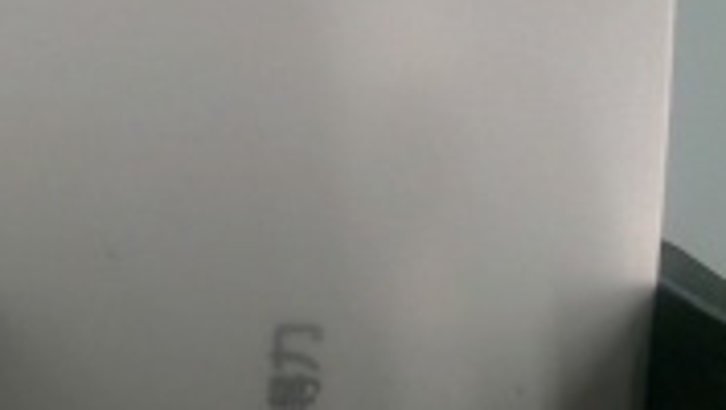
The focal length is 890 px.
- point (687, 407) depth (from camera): 0.085 meters.
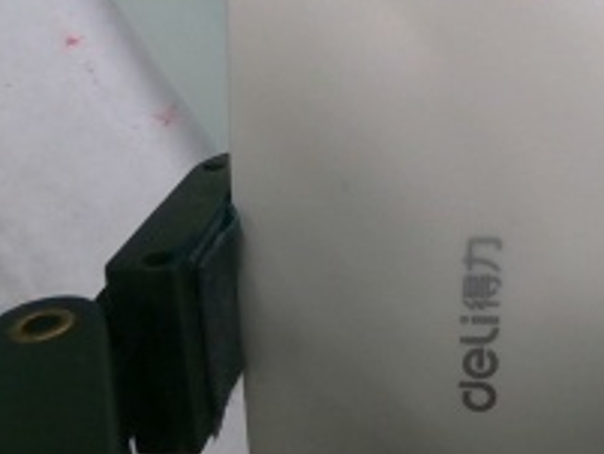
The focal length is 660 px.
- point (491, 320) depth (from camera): 0.079 meters.
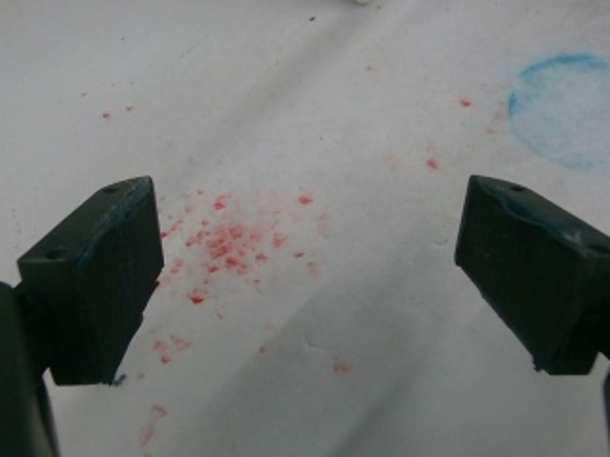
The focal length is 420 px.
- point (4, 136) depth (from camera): 0.196 meters.
